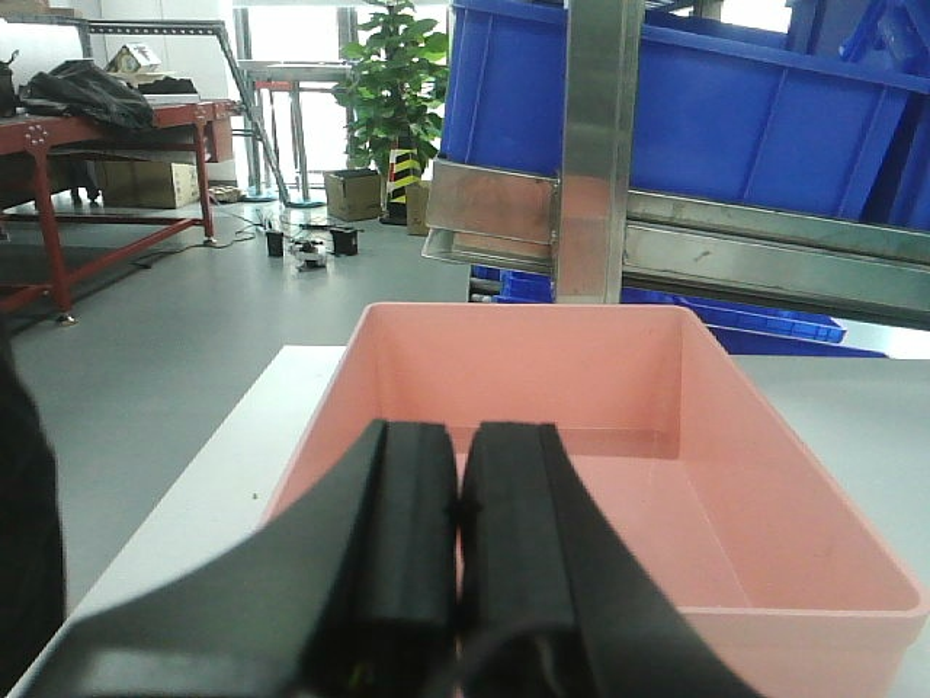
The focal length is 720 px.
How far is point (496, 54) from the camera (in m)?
0.681
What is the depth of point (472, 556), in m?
0.083
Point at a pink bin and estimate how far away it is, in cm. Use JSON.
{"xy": [708, 486], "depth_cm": 45.2}
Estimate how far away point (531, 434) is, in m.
0.107
